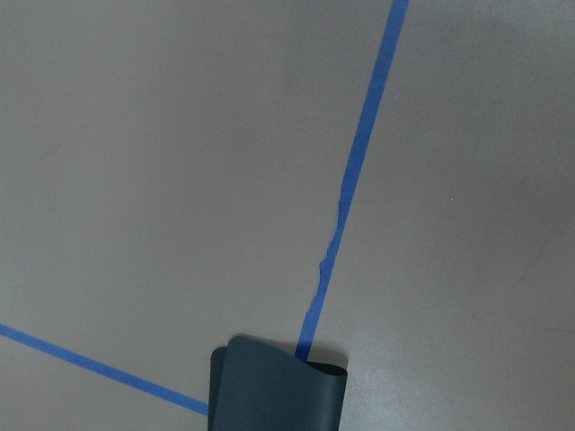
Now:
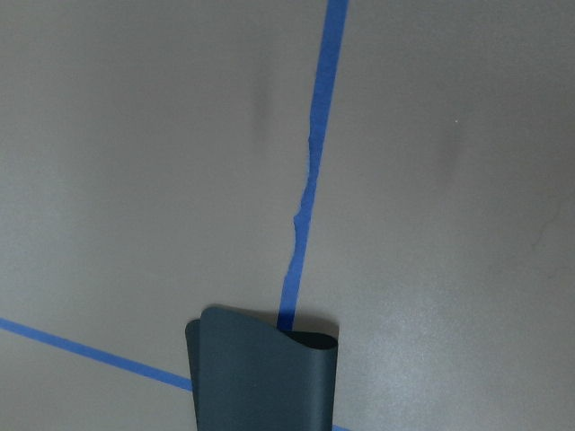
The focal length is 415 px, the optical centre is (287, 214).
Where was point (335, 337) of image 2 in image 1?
[344, 368]
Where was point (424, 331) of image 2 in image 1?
[419, 366]
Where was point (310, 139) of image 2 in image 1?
[339, 202]
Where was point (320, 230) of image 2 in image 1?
[340, 275]
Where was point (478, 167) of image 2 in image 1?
[467, 235]
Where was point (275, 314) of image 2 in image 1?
[294, 345]
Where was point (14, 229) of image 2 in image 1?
[66, 255]
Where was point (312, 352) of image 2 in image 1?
[325, 380]
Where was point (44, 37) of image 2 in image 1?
[131, 102]
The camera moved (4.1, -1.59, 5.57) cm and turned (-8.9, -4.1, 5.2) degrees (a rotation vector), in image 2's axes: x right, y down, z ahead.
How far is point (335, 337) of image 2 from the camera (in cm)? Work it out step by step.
Same point in image 1: (344, 368)
Lens distortion: small
Corrected for the turn = (344, 368) rotated by (8.9, 4.1, -5.2) degrees = (382, 293)
Disparity in x = 382 − 335 = 47 px
Pixels from centre = 382 − 287 = 95 px
Depth = (focal length × move right − pixels from centre × move ahead) / disparity = (415 × 4.1 − 95 × 5.57) / 47 = (1701.5 − 529.15) / 47 = 1172.35 / 47 = 24.9 cm
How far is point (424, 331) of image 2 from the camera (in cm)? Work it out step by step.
Same point in image 1: (419, 366)
Lens distortion: small
Corrected for the turn = (419, 366) rotated by (8.9, 4.1, -5.2) degrees = (457, 286)
Disparity in y = 286 − 331 = -45 px
Pixels from centre = 286 − 214 = 72 px
Depth = (focal length × move down − pixels from centre × move ahead) / disparity = (415 × (-1.59) − 72 × 5.57) / (-45) = (-659.85 − 401.04) / (-45) = -1060.89 / (-45) = 23.6 cm
